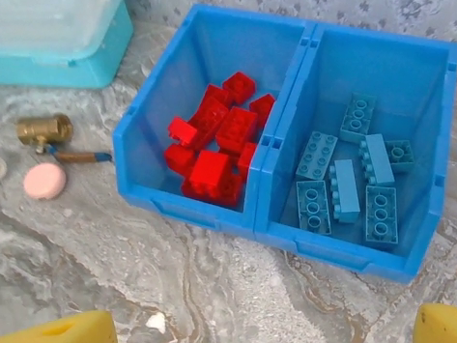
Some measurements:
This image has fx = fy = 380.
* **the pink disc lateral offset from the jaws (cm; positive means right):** -26.0
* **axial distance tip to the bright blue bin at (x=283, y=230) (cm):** 23.8
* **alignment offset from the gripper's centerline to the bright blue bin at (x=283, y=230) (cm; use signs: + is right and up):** 2.2, -12.4
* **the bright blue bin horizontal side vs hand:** right
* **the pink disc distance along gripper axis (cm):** 34.4
